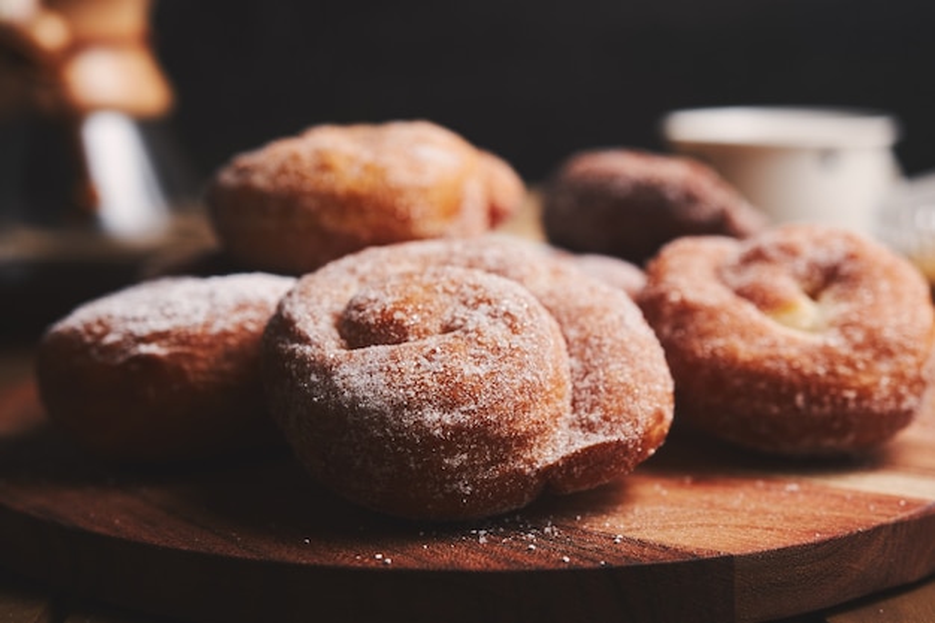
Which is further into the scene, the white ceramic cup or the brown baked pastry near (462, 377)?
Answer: the white ceramic cup
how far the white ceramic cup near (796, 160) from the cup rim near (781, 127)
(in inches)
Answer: 2.7 inches
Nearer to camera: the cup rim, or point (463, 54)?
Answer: the cup rim
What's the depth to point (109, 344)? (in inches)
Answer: 15.9 inches
